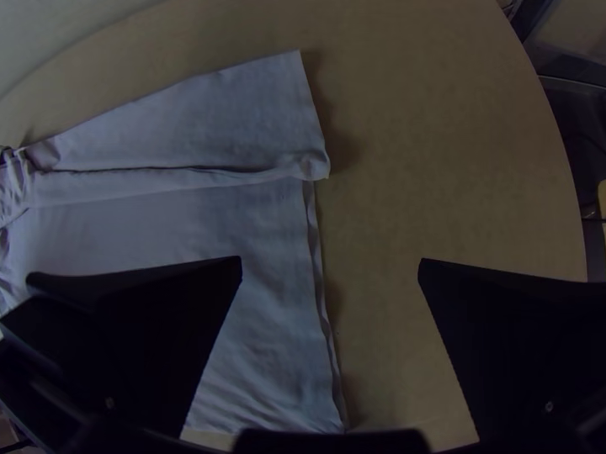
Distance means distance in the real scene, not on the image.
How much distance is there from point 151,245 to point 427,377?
290 millimetres

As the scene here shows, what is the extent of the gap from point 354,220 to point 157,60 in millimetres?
317

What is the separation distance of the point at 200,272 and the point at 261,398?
0.695 feet

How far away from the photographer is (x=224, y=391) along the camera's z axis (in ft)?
0.78

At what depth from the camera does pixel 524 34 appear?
1.206 ft

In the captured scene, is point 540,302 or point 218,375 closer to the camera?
point 540,302

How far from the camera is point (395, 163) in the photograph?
24.7 cm

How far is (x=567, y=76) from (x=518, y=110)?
159.7cm

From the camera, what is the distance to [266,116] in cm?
26.2

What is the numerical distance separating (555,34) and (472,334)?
2.345ft

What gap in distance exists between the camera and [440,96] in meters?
0.25

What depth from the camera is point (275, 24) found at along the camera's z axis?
28.2cm

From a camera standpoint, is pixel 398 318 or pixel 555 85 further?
pixel 555 85

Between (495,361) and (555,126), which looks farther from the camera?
(555,126)

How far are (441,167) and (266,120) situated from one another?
172mm

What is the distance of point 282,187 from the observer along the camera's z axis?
9.96 inches

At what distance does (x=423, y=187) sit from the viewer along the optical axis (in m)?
0.24

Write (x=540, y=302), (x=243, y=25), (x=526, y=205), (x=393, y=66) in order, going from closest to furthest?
(x=540, y=302), (x=526, y=205), (x=393, y=66), (x=243, y=25)

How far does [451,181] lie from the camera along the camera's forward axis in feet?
0.78

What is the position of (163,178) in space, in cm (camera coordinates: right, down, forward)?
(-14.1, -4.5, 26.4)

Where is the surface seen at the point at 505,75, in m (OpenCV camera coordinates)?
(0.236, -0.173, 0.243)

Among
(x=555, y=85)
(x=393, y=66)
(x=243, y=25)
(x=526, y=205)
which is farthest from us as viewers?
(x=555, y=85)

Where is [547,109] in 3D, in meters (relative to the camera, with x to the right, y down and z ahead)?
(0.291, -0.132, 0.232)
